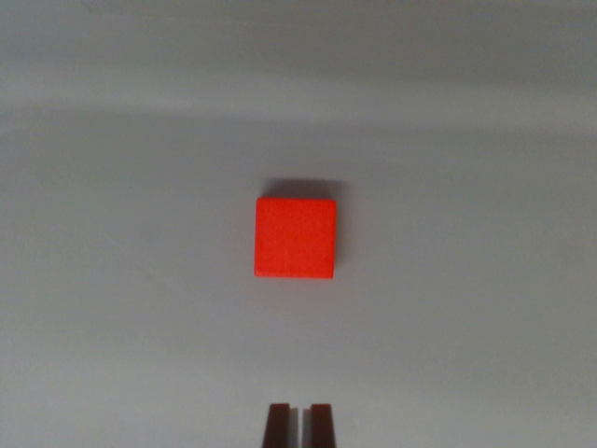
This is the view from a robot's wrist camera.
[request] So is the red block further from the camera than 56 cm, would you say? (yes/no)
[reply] no
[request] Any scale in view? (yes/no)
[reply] no
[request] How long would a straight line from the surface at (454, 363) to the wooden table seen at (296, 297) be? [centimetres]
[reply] I don't see a wooden table.
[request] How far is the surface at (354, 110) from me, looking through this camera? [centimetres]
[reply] approximately 33.2 cm
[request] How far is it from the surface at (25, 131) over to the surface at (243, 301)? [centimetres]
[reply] approximately 16.0 cm
